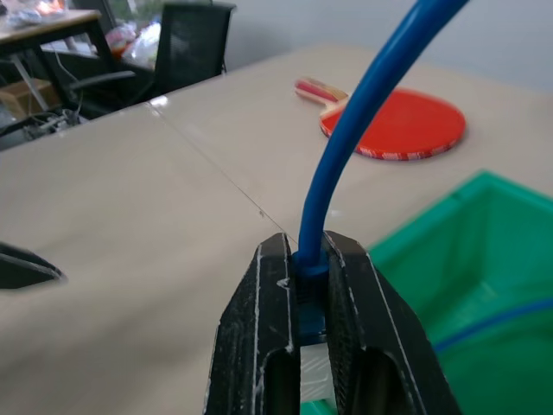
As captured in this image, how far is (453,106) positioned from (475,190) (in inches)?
10.91

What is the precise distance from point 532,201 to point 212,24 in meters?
0.901

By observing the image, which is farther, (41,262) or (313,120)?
(313,120)

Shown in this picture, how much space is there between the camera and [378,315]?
0.062 m

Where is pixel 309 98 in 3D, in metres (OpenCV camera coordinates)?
(0.056, -0.160, 0.499)

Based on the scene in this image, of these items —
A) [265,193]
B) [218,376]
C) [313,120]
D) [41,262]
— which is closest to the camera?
[218,376]

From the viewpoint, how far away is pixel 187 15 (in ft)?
3.151

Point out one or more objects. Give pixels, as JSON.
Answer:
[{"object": "black office chair", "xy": [189, 39]}, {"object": "paddle", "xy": [397, 125]}, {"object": "blue cable", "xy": [332, 162]}, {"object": "green bin", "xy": [449, 251]}]

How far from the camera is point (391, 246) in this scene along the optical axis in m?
0.175

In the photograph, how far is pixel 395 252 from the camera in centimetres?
17.4

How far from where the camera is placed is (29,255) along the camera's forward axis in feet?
0.523

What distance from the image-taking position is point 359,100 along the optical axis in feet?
0.214

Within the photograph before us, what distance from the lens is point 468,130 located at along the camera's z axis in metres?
0.387

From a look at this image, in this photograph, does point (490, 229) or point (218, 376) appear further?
point (490, 229)

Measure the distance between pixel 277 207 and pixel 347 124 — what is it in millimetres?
259

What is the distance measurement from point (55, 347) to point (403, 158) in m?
0.343

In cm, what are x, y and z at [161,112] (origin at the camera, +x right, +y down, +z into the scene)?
(-18.4, -15.6, 56.4)

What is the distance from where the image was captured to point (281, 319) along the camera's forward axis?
61 millimetres
